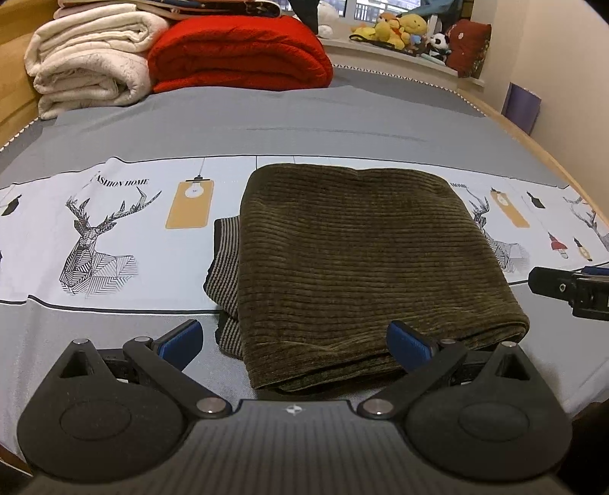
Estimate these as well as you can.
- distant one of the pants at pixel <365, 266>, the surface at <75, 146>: The surface at <75, 146>.
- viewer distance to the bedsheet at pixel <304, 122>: 62 cm.
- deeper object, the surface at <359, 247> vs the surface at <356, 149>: The surface at <356, 149>.
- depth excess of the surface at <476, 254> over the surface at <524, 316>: 7 cm.
